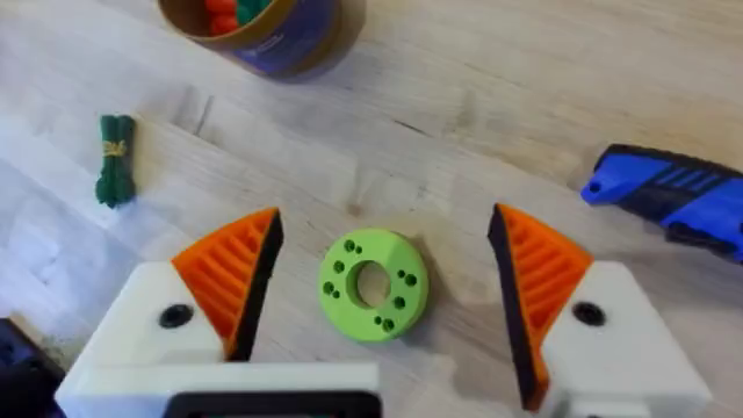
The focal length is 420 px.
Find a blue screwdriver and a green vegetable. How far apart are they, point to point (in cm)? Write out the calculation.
Blue screwdriver: at (672, 199), depth: about 25.3 cm
Green vegetable: at (114, 157), depth: about 45.4 cm
Offset in the image plane: about 46.0 cm
Depth offset = 45.4 - 25.3 = 20.1 cm
Distance = sqrt(offset in the image plane^2 + depth offset^2) = sqrt(46.0^2 + 20.1^2) = 50.2 cm
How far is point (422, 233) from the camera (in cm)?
34.7
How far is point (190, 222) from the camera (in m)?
0.428
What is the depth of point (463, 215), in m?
0.338
